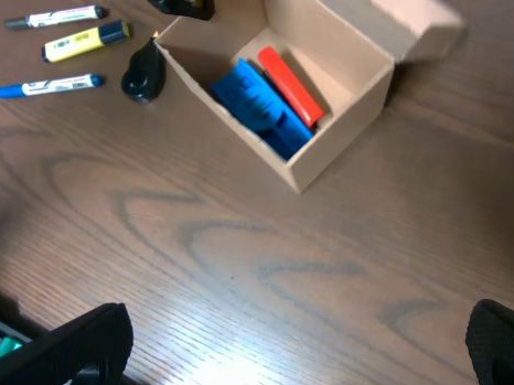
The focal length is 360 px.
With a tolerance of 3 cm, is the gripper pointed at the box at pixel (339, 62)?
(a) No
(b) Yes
(a)
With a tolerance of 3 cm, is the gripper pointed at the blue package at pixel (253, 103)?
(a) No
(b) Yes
(a)
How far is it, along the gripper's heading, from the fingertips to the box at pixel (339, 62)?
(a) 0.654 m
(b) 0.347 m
(b)
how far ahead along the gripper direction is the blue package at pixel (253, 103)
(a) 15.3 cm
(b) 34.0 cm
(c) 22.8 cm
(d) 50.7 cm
(b)
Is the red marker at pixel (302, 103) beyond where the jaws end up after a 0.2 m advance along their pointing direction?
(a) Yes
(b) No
(a)
